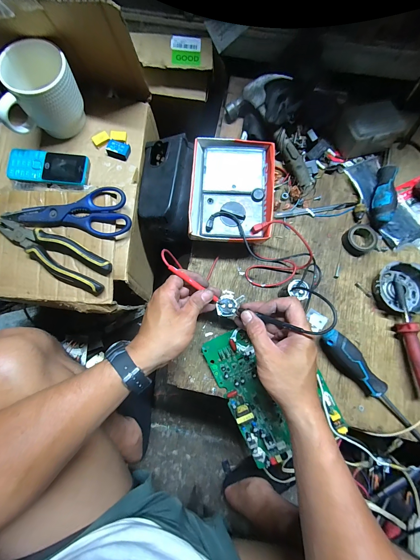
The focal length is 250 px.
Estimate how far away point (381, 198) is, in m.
0.423
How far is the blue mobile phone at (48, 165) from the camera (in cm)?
40.8
